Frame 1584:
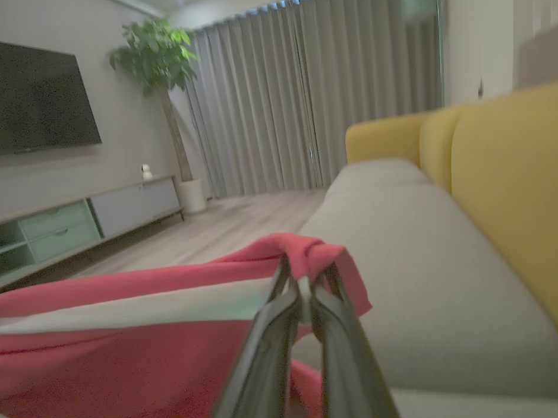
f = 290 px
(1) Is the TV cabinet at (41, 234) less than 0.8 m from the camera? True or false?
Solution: False
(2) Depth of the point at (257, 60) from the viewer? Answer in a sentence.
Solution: The image puts the point at (257, 60) at a depth of 3.56 m.
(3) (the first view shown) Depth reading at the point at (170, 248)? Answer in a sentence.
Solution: The camera's distance to the point at (170, 248) comes out to 2.27 m.
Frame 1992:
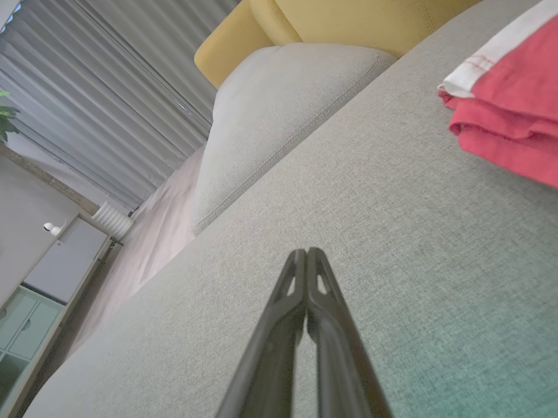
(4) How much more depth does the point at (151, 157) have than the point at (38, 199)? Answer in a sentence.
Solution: Behind the point at (38, 199), at a greater camera distance, sits the point at (151, 157), by 0.76 m.
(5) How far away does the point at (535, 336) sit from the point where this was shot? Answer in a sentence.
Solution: Seen from the camera, the point at (535, 336) lies at a depth of 0.10 m.
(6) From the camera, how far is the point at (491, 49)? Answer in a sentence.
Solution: Along the camera's viewing axis, the point at (491, 49) is 0.14 m out.
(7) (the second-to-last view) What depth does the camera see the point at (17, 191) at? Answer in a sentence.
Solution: The z-distance from the camera to the point at (17, 191) is 2.10 m.
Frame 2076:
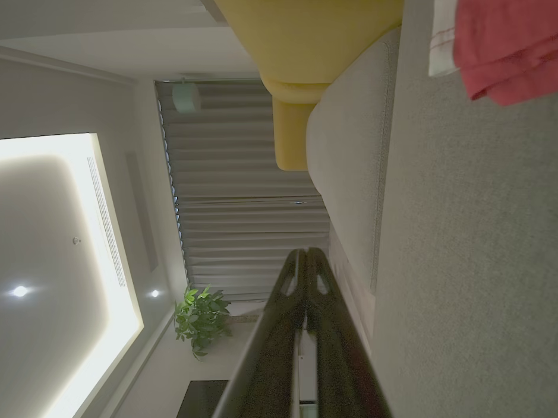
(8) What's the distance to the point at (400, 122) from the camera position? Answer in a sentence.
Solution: The depth at the point at (400, 122) is 0.33 m.
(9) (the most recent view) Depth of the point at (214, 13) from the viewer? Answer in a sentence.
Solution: The camera sees the point at (214, 13) at a depth of 1.54 m.
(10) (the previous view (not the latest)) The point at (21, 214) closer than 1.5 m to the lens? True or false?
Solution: False
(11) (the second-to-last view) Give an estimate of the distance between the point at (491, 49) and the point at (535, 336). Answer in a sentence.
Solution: The estimated distance from the point at (535, 336) to the point at (491, 49) is 0.13 m.
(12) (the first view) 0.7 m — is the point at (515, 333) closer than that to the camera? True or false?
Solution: True
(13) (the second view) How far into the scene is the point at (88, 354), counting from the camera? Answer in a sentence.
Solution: The camera is separated from the point at (88, 354) by 0.43 m.
